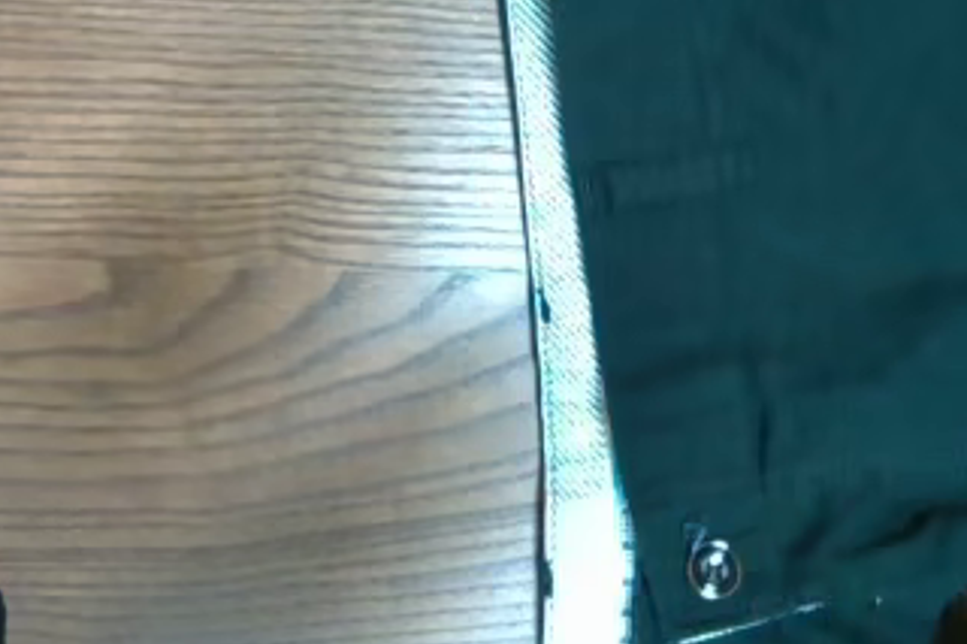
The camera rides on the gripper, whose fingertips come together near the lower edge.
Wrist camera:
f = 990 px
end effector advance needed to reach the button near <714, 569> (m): 0.15
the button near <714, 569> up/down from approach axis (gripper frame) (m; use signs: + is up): -0.13
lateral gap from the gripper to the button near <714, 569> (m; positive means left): -0.07
